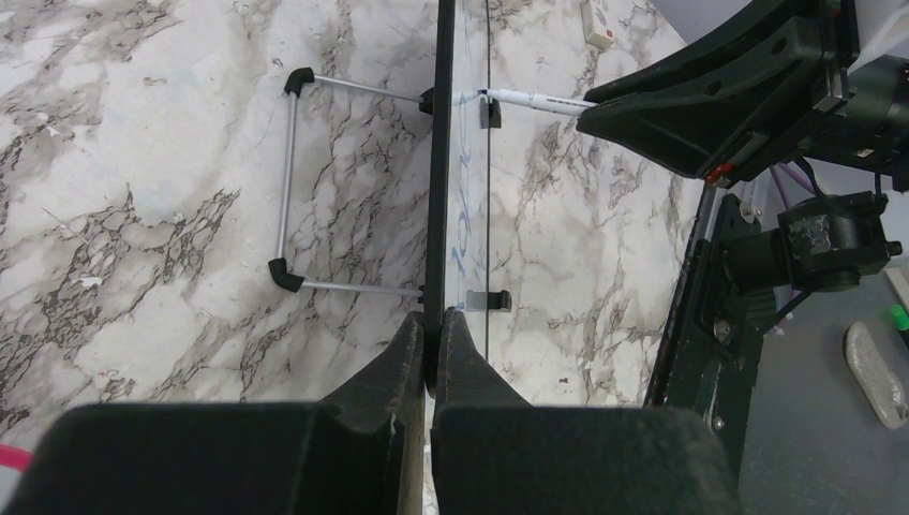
Operator: gripper pushed 30 cm where it points... still short of the white marker seen at 563,106?
Robot: No
Operator: Would a move to the left bring the gripper in line with the white marker seen at 563,106?
Robot: No
